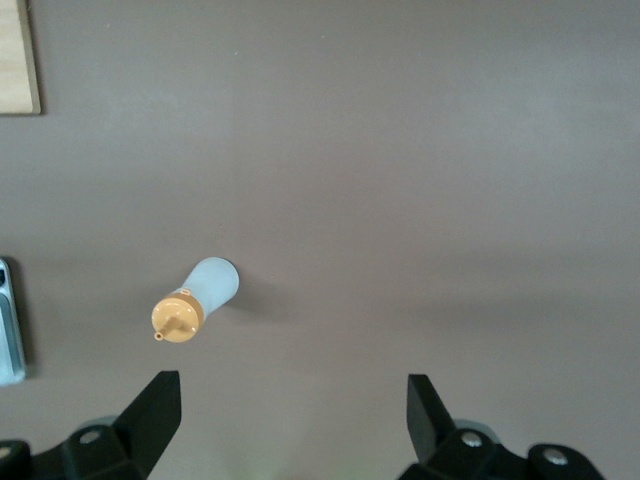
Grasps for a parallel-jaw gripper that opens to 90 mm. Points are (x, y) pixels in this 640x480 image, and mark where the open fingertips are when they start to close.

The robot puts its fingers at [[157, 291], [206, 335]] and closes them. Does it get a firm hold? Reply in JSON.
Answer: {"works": true}

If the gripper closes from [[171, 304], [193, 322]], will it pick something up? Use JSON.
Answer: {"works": false, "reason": "too_narrow"}

